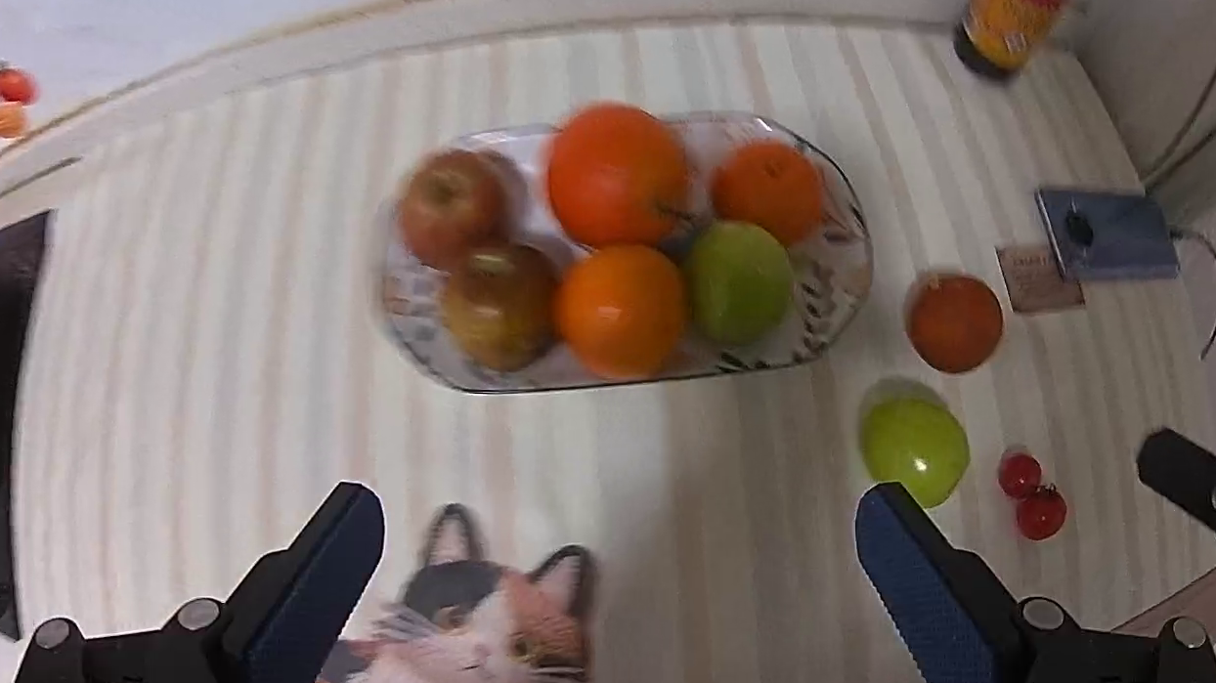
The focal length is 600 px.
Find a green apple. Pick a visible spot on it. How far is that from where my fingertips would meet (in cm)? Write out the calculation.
Where the fingertips would meet: at (615, 470), depth: about 13.1 cm
Green apple: at (739, 274), depth: about 27.6 cm
Forward = object depth - fingertip depth = 27.6 - 13.1 = 14.5 cm
Right of the fingertips: about 5.8 cm
Down from the fingertips: about -5.3 cm
Total distance = sqrt(forward^2 + right^2 + down^2) = sqrt(14.5^2 + 5.8^2 + (-5.3)^2) = 16.5 cm
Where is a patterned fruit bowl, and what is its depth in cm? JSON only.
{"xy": [832, 265], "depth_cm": 32.4}
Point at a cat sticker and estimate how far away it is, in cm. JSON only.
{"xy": [478, 644], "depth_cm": 27.4}
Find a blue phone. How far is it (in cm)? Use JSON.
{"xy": [1103, 234], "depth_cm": 33.9}
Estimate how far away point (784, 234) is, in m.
0.30
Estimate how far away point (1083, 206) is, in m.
0.35
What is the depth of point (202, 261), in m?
0.35
